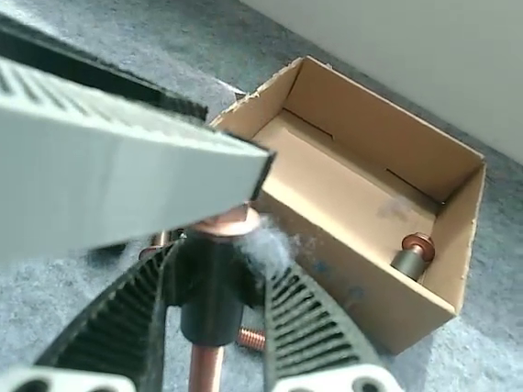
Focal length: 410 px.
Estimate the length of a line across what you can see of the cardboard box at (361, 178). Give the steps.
Actual span ≈ 17.4 cm
Endpoints: (270, 79), (463, 288)
Span in pixels = √((463 − 270)² + (288 − 79)²) = 284 px
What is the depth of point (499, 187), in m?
0.368
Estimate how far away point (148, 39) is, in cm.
38.0
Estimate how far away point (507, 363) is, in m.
0.241
